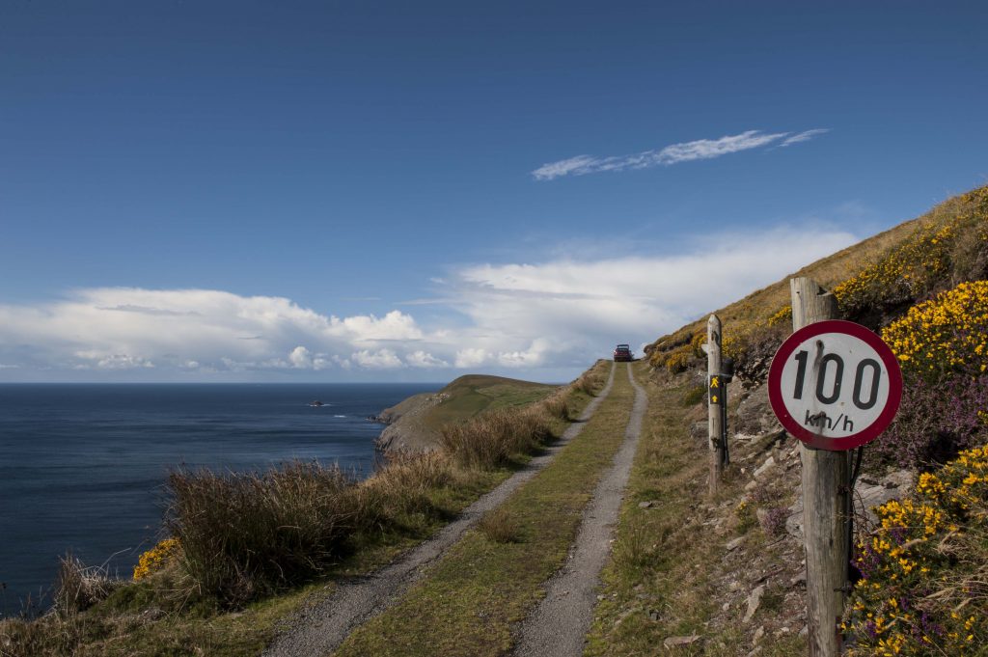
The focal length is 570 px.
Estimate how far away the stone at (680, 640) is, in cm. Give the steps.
Endpoints: (663, 643), (701, 637)
Actual span ≈ 34.4 cm
Span in the image = √((701 - 663)² + (643 - 637)²) = 38 px
Depth = focal length · actual span / span in the image = 570 · 34.4 / 38 = 516.0 cm
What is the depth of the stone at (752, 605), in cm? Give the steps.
Endpoints: (761, 584), (744, 622)
Actual span ≈ 36.8 cm
Span in the image = √((761 - 744)² + (622 - 584)²) = 42 px
Depth = focal length · actual span / span in the image = 570 · 36.8 / 42 = 499.4 cm
